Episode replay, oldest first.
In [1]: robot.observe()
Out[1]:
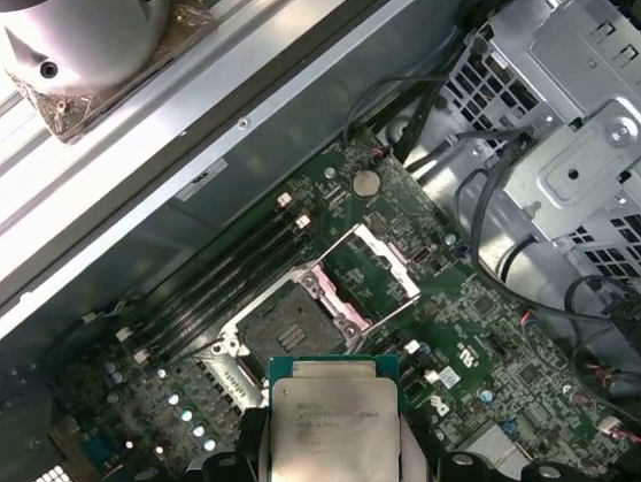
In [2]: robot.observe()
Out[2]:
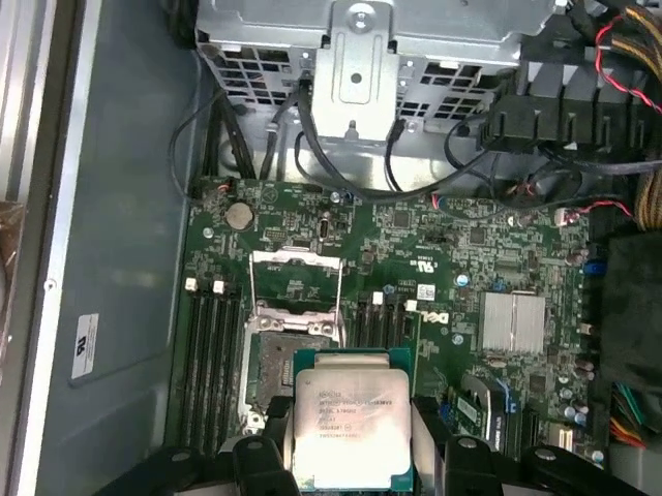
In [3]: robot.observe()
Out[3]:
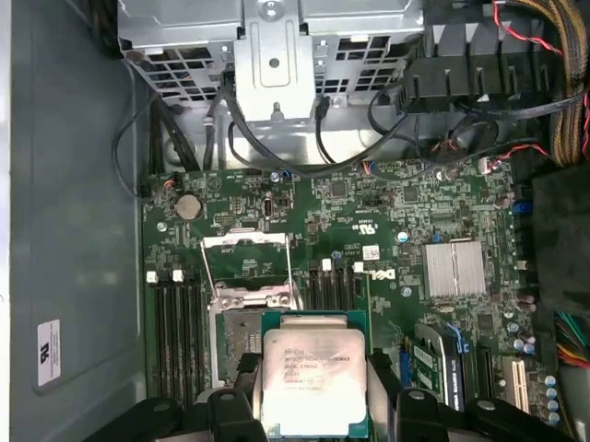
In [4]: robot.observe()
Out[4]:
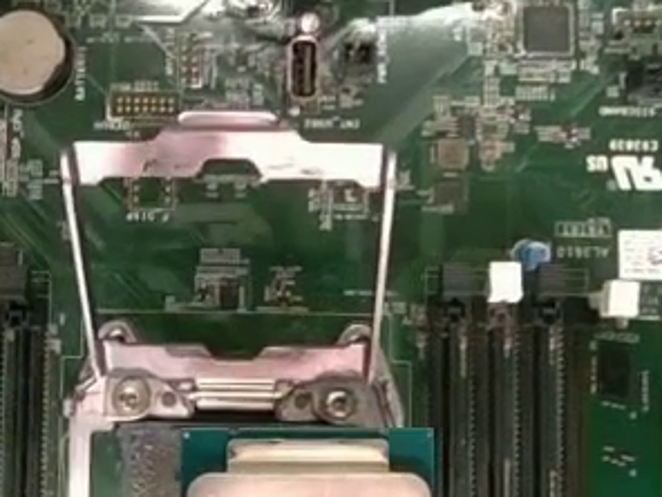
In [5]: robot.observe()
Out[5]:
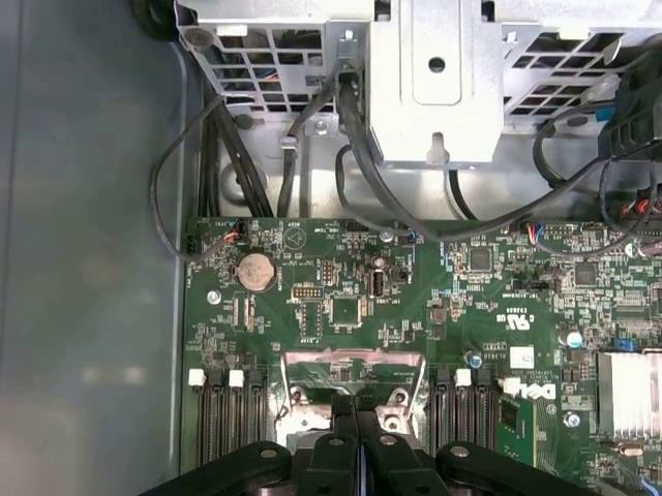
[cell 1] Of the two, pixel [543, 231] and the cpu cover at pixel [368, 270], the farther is the cpu cover at pixel [368, 270].
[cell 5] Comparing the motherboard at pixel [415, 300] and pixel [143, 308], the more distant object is the motherboard at pixel [415, 300].
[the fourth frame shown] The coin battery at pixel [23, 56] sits 8 inches from the camera.
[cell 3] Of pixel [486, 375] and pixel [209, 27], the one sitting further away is pixel [486, 375].
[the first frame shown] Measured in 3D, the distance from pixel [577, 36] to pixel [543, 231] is 5 inches.
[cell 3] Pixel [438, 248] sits 11 inches from the camera.
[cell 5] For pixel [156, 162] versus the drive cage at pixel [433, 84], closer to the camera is the drive cage at pixel [433, 84].
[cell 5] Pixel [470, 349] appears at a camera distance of 9 inches.
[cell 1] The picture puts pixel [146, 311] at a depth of 13 inches.
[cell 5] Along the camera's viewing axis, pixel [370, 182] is 7 inches out.
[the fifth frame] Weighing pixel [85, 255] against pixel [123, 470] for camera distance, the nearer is pixel [85, 255].
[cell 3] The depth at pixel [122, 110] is 11 inches.
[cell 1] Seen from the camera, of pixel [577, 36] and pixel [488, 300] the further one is pixel [488, 300].
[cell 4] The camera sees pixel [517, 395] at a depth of 8 inches.
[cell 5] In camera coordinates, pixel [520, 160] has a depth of 10 inches.
